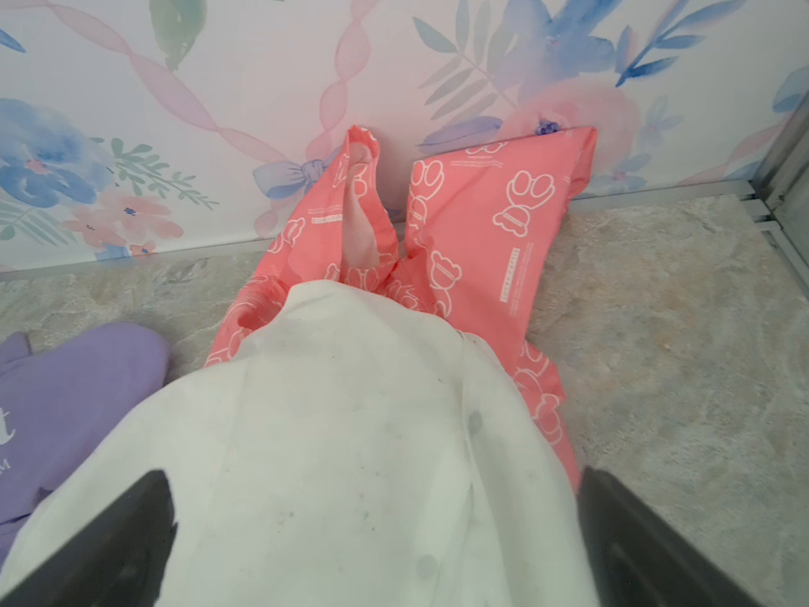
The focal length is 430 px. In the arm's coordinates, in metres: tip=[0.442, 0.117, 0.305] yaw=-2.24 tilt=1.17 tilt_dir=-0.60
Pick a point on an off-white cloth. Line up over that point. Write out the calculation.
Off-white cloth: at (347, 430)
Where the gripper would land: (432, 574)
Gap right in the image ≈ -0.038 m
Gap up in the image ≈ 0.059 m
Image right, in the arm's axes = (cos(yaw), sin(yaw)) = (cos(-2.24), sin(-2.24)) = (-0.620, -0.784)
Image up, in the arm's axes = (-sin(yaw), cos(yaw)) = (0.784, -0.620)
Move = gap right · image right + gap up · image up = -0.038 · (-0.620, -0.784) + 0.059 · (0.784, -0.620) = (0.070, -0.007) m
New position = tip + move = (0.442, 0.117) + (0.070, -0.007) = (0.512, 0.110) m
Length of the move = √(0.070² + (-0.007)²) = 0.070 m
Lined up before the move (within 0.02 m)? 0.070 ≥ 0.02, so no
